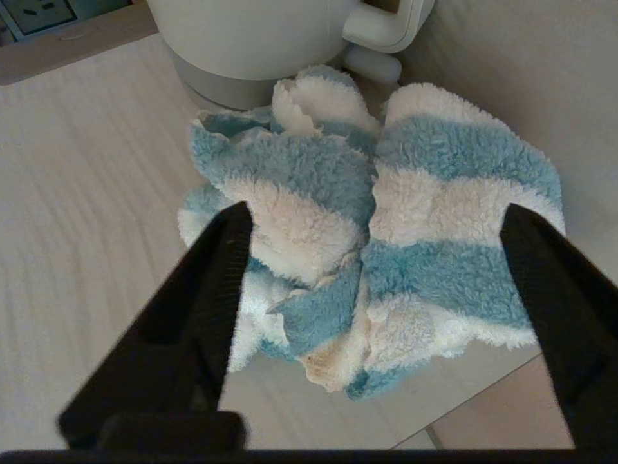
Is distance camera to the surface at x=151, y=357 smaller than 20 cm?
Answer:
Yes.
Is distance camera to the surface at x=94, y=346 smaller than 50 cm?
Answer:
Yes.
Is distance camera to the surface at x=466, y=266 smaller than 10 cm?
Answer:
No.
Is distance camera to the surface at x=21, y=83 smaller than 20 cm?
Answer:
No.
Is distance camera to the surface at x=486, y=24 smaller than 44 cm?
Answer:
Yes.
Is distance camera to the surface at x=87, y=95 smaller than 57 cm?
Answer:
Yes.
